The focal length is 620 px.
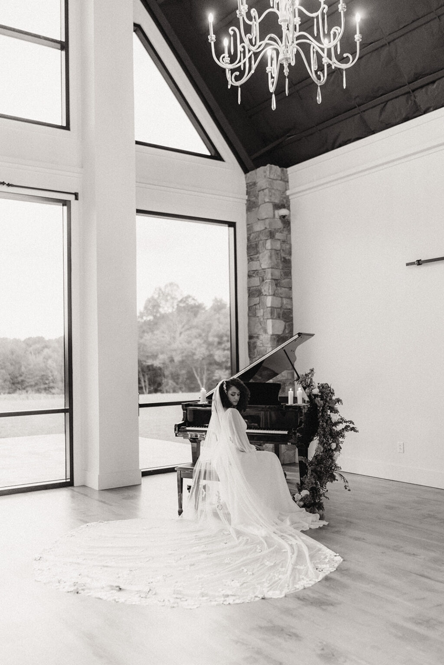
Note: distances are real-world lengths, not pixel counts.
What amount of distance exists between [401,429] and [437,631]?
395cm

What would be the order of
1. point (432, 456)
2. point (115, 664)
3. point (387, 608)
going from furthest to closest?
point (432, 456)
point (387, 608)
point (115, 664)

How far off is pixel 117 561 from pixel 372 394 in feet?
13.2

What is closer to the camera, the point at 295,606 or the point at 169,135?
the point at 295,606

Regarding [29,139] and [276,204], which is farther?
[276,204]

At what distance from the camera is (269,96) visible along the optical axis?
790cm

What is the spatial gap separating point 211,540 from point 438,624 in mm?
1768

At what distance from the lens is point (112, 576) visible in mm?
3822

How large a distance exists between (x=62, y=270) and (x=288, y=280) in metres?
3.05

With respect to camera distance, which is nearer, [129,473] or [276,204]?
[129,473]

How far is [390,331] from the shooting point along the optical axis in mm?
6992

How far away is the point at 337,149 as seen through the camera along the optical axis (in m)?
7.65

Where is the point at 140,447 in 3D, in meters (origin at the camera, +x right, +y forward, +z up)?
(-1.00, 7.52, -1.41)

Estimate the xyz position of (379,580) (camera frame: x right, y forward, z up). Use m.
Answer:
(0.96, 3.75, -1.51)

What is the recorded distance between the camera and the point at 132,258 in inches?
276

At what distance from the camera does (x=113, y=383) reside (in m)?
6.79

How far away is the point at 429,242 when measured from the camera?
6613 mm

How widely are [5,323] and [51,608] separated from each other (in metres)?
3.87

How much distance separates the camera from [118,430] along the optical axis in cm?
684

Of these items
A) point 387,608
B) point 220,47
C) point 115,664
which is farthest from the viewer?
point 220,47

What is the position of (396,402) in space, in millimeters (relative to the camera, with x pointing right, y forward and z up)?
(1958, 6891, -784)

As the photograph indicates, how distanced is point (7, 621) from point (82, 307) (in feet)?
13.8

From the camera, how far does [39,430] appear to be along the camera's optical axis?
6.70 metres
